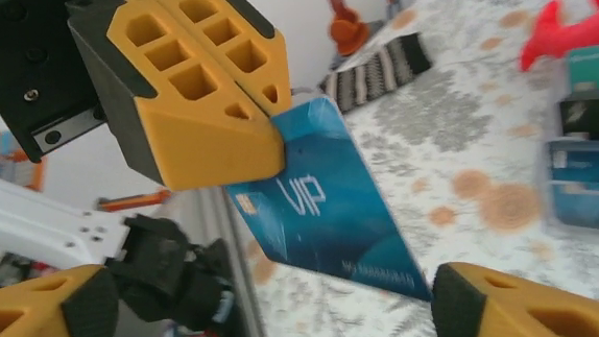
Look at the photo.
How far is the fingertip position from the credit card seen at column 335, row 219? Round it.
about 0.03 metres
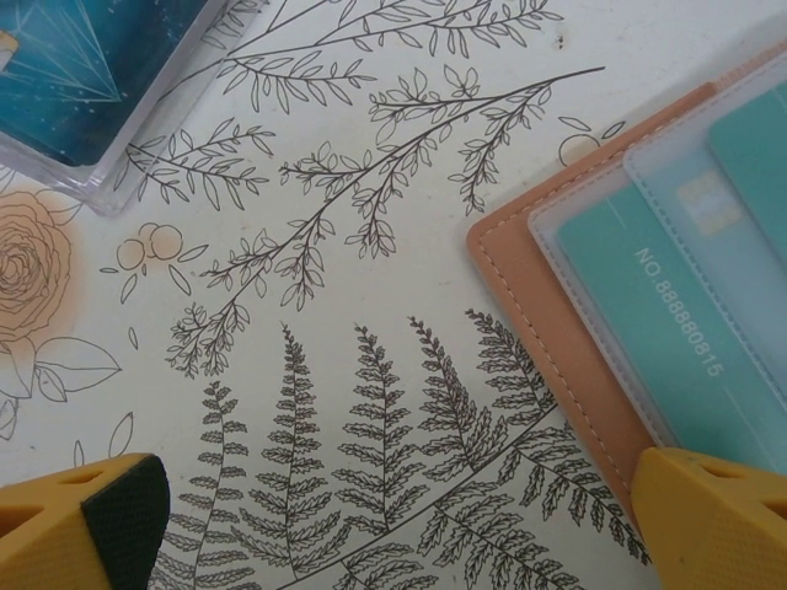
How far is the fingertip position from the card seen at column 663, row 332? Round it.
about 0.06 metres
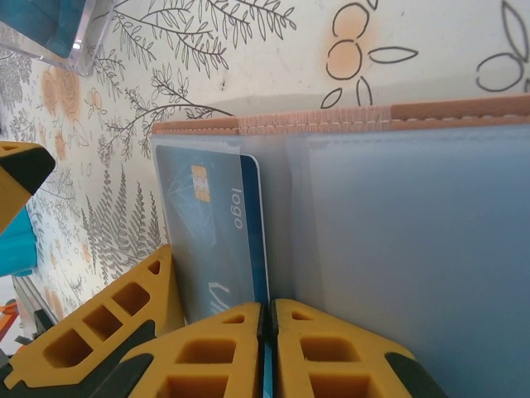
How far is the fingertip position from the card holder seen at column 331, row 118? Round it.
about 0.06 metres
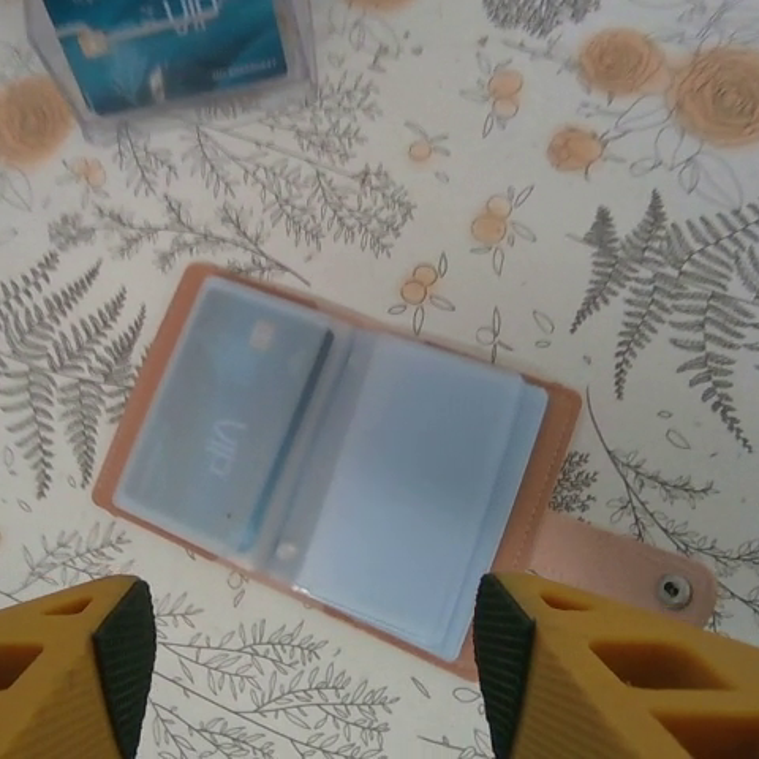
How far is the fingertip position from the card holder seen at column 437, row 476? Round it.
about 0.13 metres
